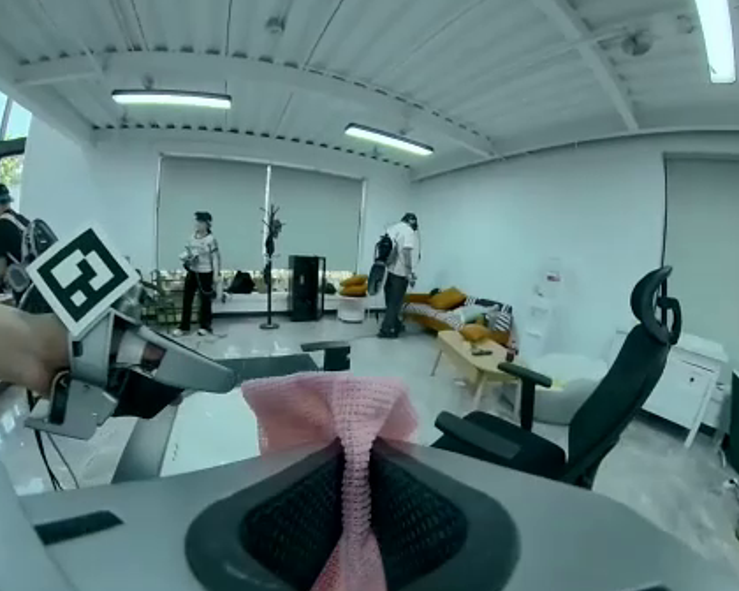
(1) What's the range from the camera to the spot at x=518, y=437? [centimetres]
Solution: 92.8
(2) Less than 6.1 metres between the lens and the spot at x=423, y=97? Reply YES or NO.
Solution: YES
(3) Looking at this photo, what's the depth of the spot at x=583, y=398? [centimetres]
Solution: 163.0
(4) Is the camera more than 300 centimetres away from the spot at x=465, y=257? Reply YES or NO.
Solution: YES
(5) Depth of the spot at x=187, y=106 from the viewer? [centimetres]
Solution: 254.4
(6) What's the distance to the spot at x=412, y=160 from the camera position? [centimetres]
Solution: 450.4
